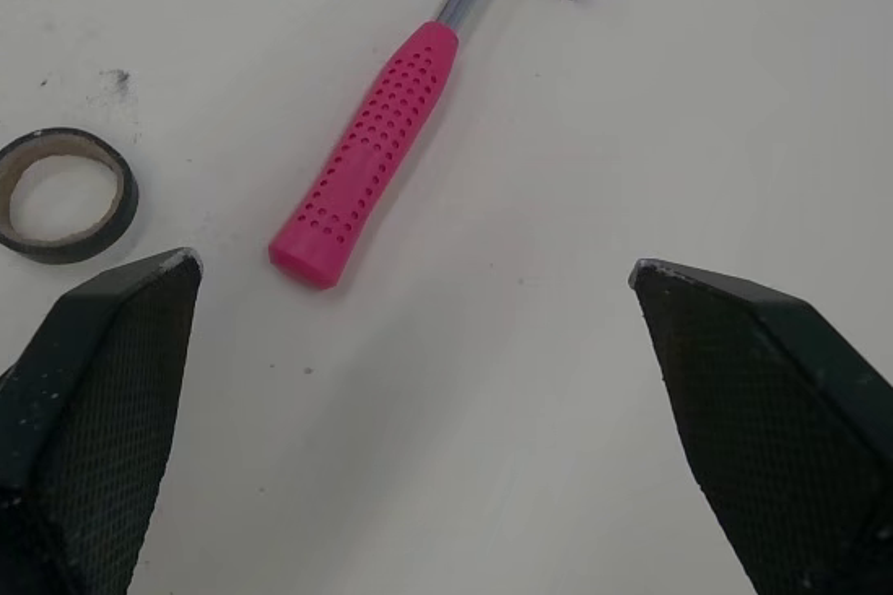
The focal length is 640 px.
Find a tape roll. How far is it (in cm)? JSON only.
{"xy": [59, 142], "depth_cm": 19.2}
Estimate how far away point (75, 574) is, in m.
0.060
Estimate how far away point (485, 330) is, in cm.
20.2
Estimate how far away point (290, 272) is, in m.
0.198
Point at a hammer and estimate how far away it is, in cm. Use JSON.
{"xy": [313, 247], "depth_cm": 18.9}
